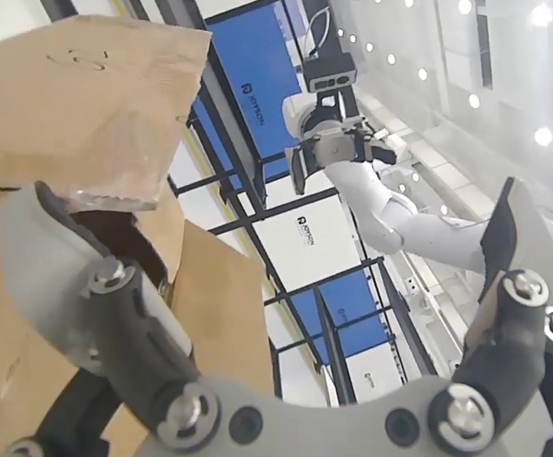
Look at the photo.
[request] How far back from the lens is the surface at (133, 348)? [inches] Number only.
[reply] 2.9
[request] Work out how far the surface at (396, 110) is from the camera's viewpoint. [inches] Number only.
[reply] 268.3
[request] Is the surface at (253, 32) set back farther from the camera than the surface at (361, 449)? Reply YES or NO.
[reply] YES
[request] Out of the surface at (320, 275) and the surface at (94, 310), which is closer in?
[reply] surface at (94, 310)
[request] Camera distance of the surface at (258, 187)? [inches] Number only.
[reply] 43.3
